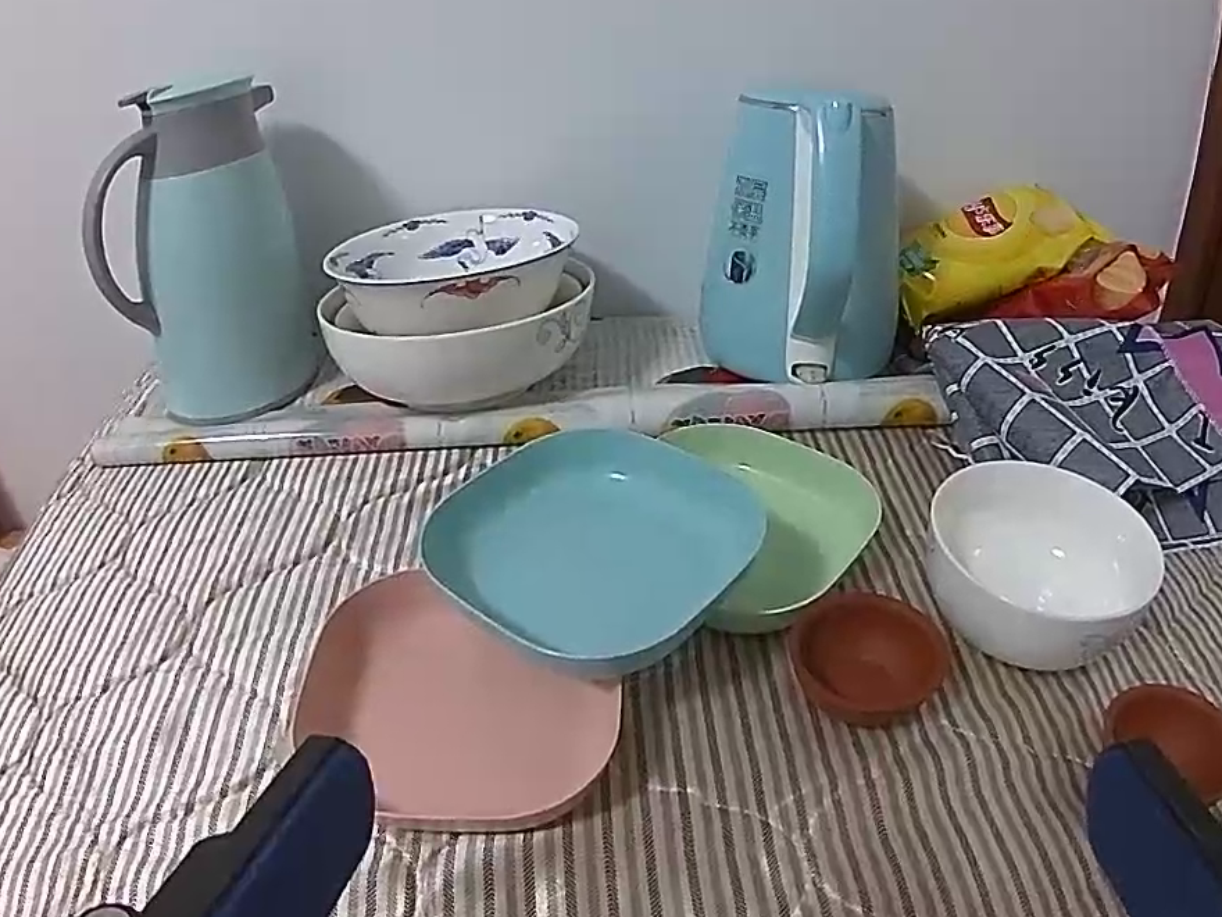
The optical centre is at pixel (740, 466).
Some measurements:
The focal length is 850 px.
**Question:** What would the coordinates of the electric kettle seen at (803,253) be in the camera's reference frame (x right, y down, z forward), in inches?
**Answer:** (1.8, -6.2, 20.7)

